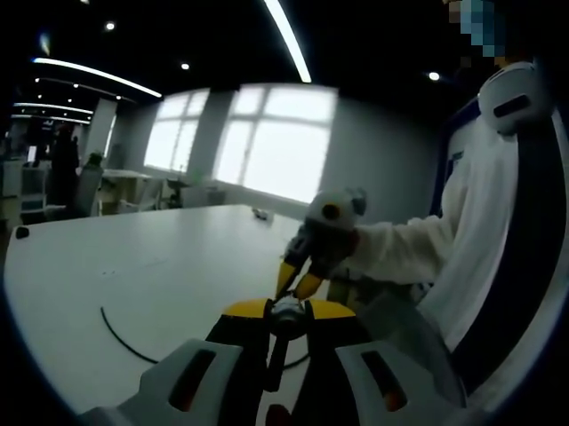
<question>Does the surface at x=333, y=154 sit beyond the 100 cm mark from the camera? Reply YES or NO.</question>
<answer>YES</answer>
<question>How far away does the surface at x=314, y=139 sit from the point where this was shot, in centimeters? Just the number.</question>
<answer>240.3</answer>
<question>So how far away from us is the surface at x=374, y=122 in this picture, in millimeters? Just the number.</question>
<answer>2103</answer>
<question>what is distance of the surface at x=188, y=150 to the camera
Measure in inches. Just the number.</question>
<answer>117.0</answer>
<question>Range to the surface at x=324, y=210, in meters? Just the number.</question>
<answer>0.266</answer>
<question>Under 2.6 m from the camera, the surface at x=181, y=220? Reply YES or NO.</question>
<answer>YES</answer>
